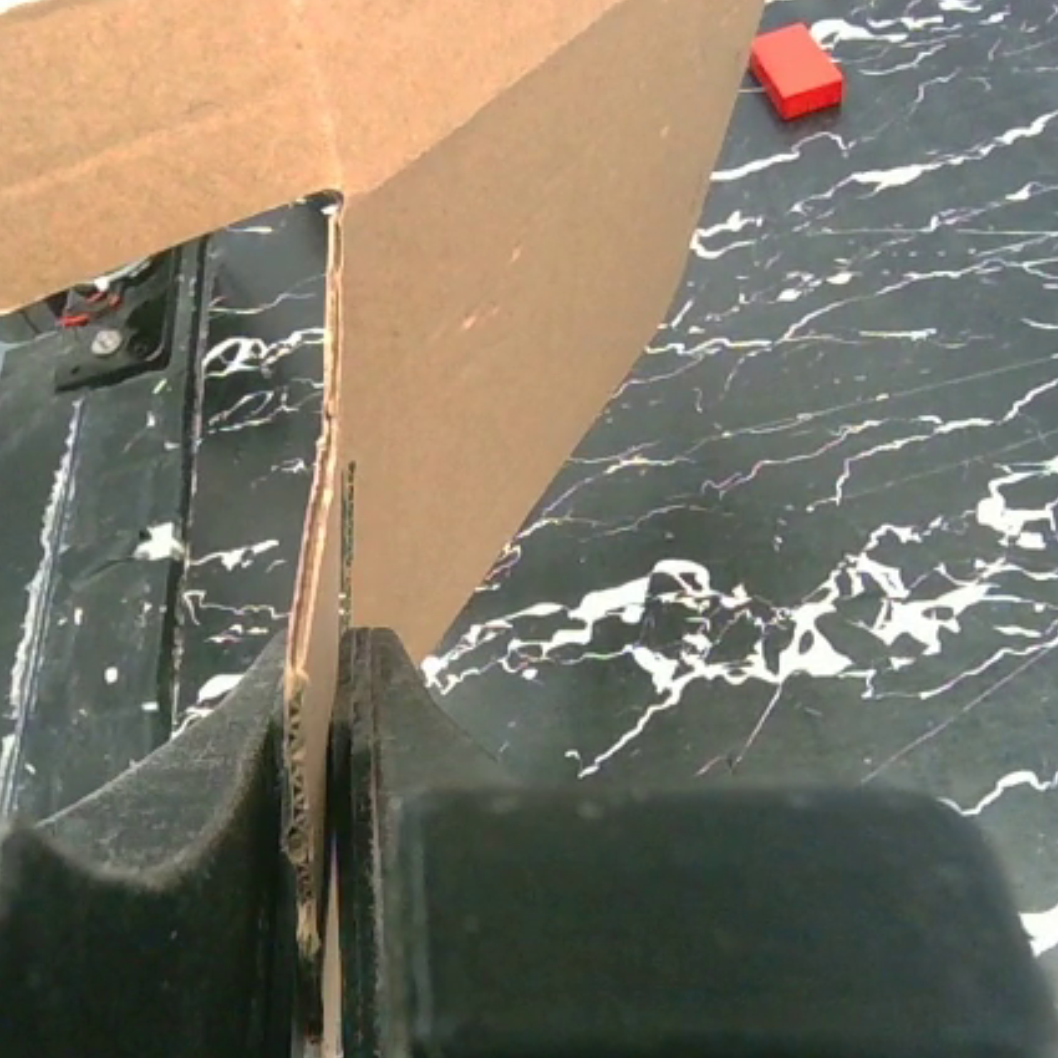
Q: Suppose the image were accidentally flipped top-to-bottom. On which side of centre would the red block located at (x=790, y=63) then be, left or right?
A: right
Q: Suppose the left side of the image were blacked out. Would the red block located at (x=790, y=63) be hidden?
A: no
